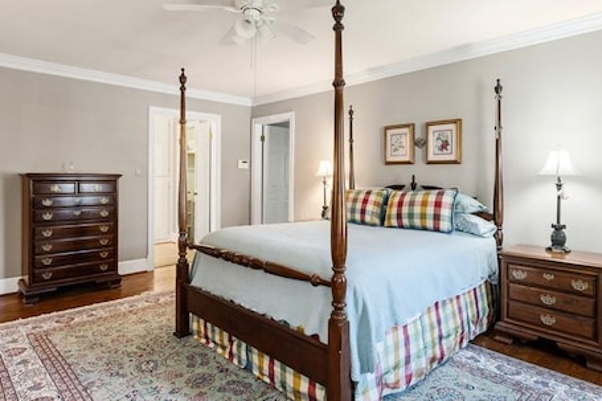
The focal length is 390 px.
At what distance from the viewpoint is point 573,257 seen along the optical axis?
282cm

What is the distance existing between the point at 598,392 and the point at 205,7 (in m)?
3.11

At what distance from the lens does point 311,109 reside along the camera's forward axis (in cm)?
504

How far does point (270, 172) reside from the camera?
602cm

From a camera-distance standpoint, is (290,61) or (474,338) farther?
(290,61)

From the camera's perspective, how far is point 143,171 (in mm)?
4797

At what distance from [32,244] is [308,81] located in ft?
11.4

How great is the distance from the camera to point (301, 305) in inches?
80.9

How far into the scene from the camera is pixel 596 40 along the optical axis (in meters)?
2.98

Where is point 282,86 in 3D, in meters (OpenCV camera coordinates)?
(-0.25, -1.49, 5.04)

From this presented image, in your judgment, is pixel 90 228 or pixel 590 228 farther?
pixel 90 228

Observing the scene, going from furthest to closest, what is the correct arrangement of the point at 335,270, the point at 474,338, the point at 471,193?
the point at 471,193 > the point at 474,338 > the point at 335,270

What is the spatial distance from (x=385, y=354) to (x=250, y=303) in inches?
31.5

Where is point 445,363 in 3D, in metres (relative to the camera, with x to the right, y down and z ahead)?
(0.93, 1.06, 2.66)

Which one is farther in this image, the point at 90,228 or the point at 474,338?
the point at 90,228

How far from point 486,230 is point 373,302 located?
5.58 feet

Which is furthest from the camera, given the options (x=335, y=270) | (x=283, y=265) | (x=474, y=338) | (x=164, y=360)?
(x=474, y=338)

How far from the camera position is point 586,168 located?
121 inches

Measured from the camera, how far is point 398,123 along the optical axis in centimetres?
414

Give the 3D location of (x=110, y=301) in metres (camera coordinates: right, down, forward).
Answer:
(-1.85, 0.97, 3.71)

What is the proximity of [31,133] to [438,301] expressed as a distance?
4.19m

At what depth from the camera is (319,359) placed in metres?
1.91

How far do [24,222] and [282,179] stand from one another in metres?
3.51
